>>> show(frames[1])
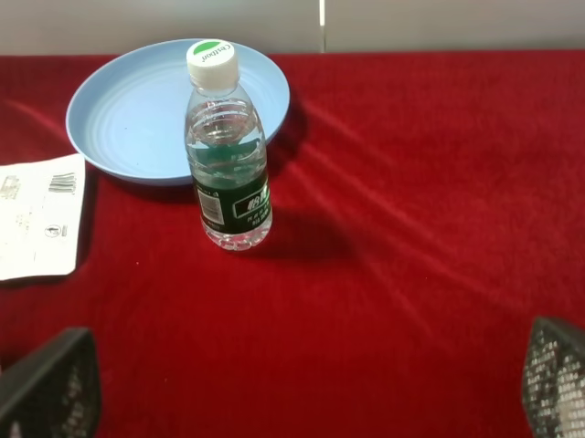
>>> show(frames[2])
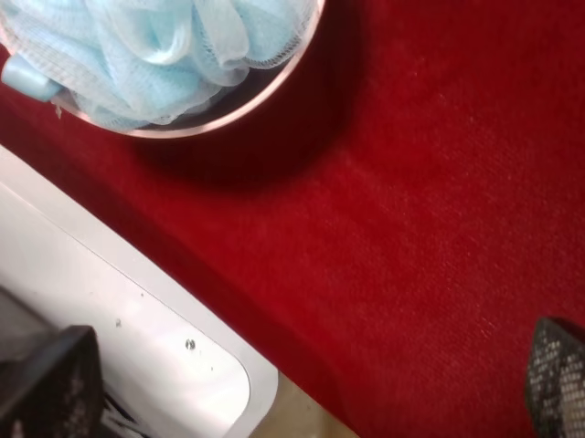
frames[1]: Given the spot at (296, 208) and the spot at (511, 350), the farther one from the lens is the spot at (296, 208).
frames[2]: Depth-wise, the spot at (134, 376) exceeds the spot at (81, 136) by 18.4 cm.
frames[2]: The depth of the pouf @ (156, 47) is 20.7 cm.
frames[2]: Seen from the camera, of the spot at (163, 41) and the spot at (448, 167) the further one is the spot at (448, 167).
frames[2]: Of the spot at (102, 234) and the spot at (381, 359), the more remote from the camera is the spot at (102, 234).
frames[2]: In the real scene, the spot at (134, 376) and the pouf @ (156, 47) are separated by 37.7 cm, point to point.
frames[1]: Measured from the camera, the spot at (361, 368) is 40.2 cm away.
